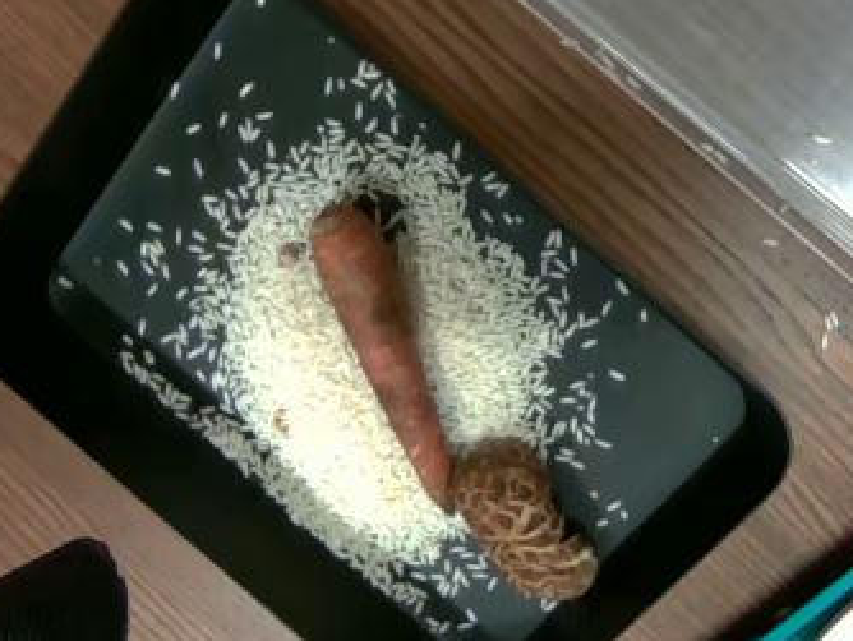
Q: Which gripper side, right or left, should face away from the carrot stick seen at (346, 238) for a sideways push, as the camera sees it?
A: Right.
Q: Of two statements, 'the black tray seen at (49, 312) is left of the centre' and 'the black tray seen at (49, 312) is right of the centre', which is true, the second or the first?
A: The first.
